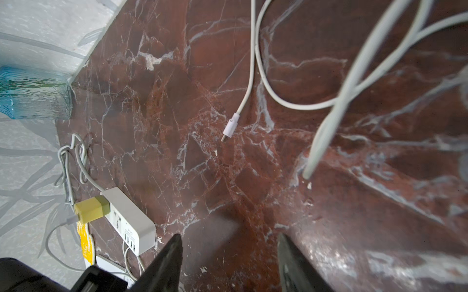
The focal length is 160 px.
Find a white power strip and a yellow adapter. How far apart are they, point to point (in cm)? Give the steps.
White power strip: pixel (129, 222), depth ≈ 29.1 cm
Yellow adapter: pixel (90, 209), depth ≈ 30.3 cm
Difference in the image plane ≈ 8.1 cm
Depth difference = 30.3 − 29.1 = 1.2 cm
Straight-line distance = √(difference in the image plane² + depth difference²) = √(8.1² + 1.2²) = 8.2 cm
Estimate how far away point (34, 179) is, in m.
0.602
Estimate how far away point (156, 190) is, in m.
0.280
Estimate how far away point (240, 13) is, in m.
0.154
